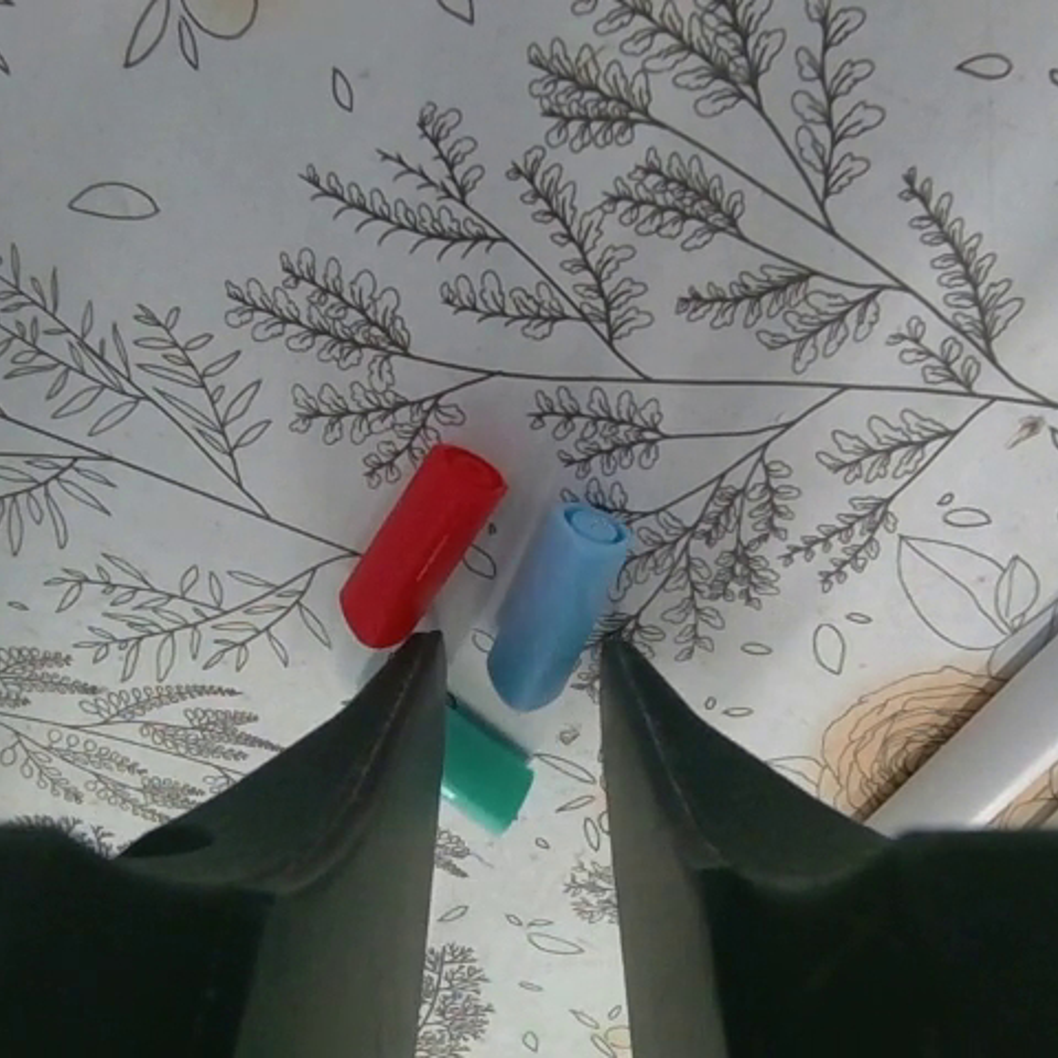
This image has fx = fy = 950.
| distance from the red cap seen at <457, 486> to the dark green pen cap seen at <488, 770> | 5.2 cm |
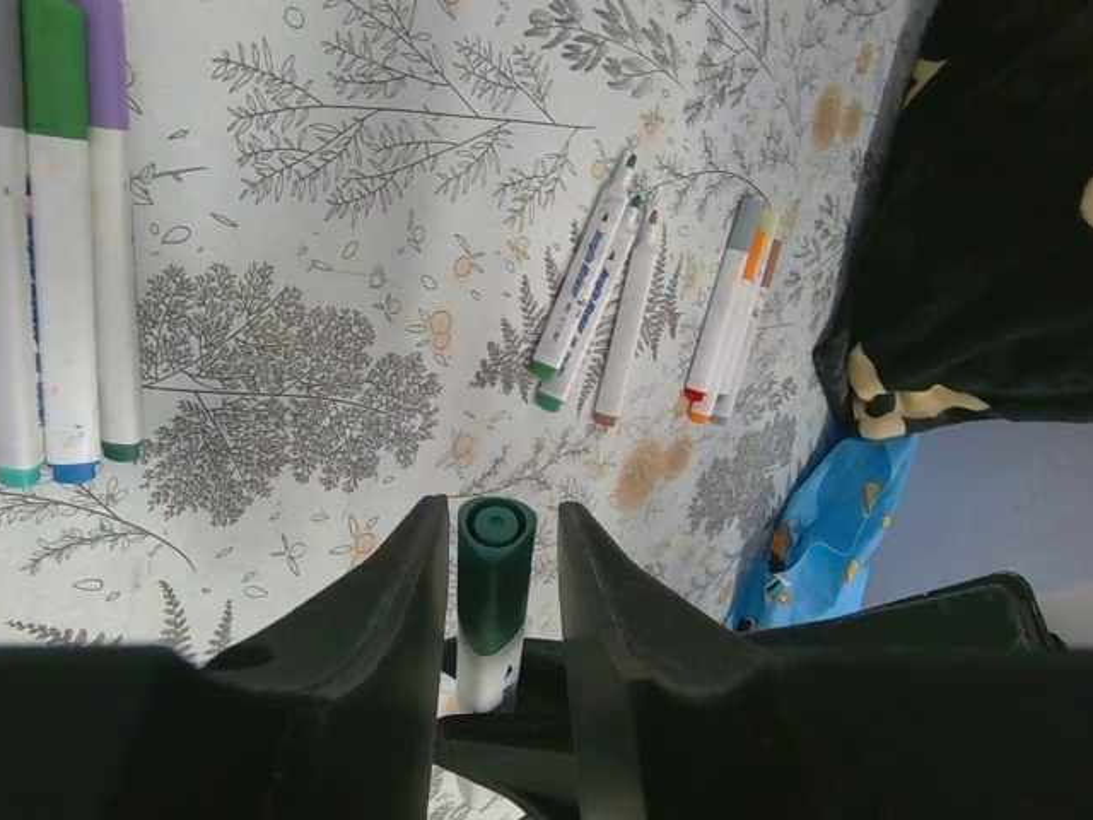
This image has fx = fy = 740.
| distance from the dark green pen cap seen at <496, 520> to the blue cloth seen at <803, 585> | 55.3 cm |
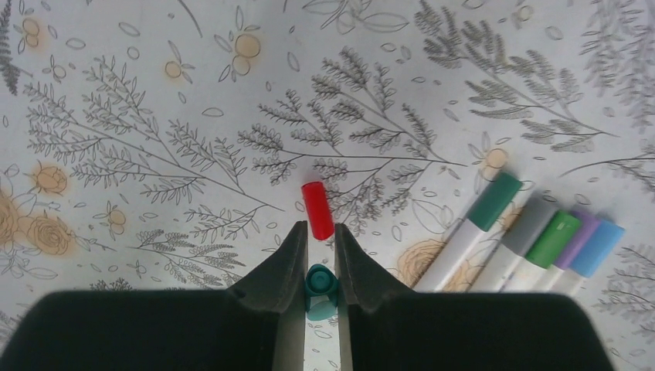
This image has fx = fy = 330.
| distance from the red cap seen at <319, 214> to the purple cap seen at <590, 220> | 13.7 cm |
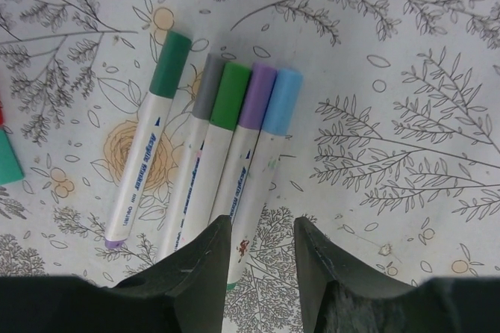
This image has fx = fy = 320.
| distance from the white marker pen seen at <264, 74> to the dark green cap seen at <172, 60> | 4.5 cm |
